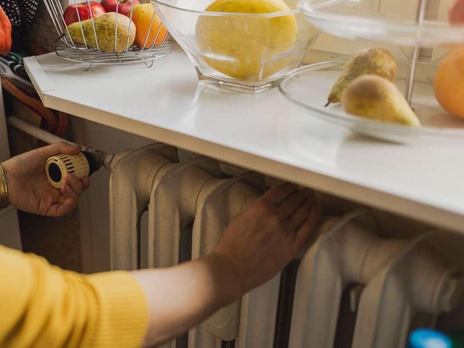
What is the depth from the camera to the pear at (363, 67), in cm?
63.2
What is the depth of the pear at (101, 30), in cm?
88.4
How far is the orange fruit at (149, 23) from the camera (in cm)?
91.8
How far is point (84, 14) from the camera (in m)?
0.938
